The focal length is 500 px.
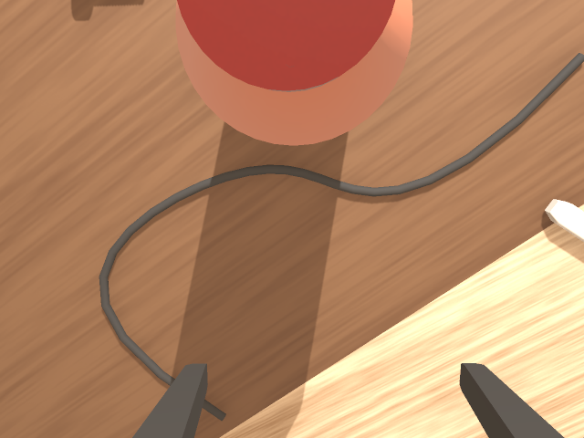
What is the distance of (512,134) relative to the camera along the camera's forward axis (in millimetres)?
228

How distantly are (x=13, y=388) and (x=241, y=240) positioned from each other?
5.85 inches

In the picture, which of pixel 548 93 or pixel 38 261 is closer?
pixel 548 93

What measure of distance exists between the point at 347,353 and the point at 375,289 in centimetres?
3.7

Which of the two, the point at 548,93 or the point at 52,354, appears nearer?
the point at 548,93

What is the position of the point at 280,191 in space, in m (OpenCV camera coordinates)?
(-0.005, -0.013, 0.237)

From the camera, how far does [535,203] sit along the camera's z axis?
0.24 meters

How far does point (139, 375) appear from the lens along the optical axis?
0.26 metres

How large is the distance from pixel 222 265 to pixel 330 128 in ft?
0.48

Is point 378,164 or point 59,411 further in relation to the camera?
point 59,411

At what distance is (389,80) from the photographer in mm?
111

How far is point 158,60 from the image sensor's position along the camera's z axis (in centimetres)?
22.5

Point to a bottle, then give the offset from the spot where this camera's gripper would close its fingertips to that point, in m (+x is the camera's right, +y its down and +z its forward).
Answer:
(294, 61), offset (-0.009, -0.055, -0.040)

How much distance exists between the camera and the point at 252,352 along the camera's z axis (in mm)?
257

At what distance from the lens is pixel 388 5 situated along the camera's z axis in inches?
2.62

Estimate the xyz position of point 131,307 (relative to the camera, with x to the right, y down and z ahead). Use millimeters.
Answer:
(-81, 45, 253)

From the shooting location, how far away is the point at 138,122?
231 millimetres

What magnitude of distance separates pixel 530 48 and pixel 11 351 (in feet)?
0.96
